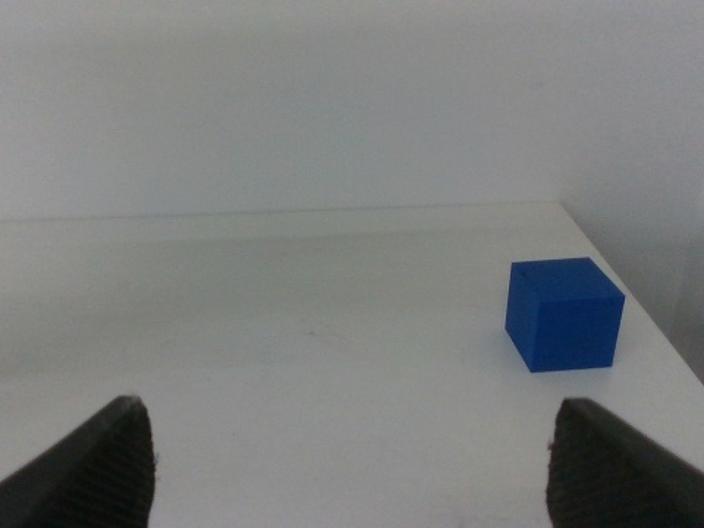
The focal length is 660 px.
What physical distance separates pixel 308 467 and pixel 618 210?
1.511 ft

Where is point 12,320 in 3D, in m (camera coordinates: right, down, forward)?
(-0.250, 0.042, 0.475)

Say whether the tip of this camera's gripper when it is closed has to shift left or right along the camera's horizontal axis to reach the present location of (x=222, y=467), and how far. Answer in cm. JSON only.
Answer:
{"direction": "left", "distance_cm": 6.6}

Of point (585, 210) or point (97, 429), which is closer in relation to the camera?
point (97, 429)

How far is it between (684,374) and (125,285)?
396mm

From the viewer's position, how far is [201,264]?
1.805 feet

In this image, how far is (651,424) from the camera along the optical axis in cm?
36.6

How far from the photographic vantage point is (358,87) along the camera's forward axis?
1.976 ft

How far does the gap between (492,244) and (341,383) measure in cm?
23.1

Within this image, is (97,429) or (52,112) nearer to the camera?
(97,429)

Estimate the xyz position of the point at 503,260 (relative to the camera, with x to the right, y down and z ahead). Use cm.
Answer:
(12.2, -0.3, 54.5)

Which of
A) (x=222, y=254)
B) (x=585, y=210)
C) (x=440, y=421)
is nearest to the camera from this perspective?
(x=440, y=421)

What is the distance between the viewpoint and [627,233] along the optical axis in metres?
0.680

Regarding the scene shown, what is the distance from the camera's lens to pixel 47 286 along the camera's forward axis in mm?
520

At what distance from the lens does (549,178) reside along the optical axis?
2.130 ft

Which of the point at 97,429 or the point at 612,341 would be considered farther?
the point at 612,341

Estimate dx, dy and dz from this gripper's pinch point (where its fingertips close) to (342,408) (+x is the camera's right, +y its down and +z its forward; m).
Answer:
(-0.005, 0.050, 0.260)

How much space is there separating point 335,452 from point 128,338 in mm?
185

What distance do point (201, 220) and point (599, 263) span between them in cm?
35.8

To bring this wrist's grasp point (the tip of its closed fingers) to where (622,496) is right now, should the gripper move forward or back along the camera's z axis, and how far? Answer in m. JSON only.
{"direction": "back", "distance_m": 0.024}

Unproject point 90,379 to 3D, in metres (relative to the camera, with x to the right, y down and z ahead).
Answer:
(-0.164, 0.072, 0.407)

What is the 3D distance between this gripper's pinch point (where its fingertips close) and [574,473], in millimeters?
37

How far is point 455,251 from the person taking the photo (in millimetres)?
562

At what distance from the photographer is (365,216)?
63.5 cm

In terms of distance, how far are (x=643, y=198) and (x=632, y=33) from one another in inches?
6.22

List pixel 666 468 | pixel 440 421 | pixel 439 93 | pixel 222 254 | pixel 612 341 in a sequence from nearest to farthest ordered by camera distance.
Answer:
pixel 666 468 < pixel 440 421 < pixel 612 341 < pixel 222 254 < pixel 439 93

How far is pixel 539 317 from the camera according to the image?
1.271 ft
